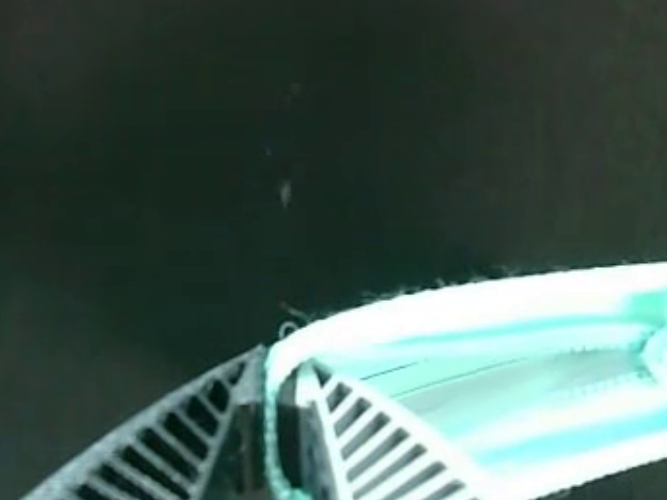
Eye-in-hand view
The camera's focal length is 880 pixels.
Q1. Let me know the depth of the point at (20, 320). Use mm. Reply in plain English.
A1. In this image, the depth of the point at (20, 320) is roughly 313 millimetres.

Q2. How much distance separates the camera from the point at (24, 320)? Use mm. Reply in plain English.
A2. The depth of the point at (24, 320) is 313 millimetres.

Q3. Compute the depth of the point at (140, 355) in camera coordinates. Use mm. Reply in plain English.
A3. The point at (140, 355) has a depth from the camera of 313 millimetres.

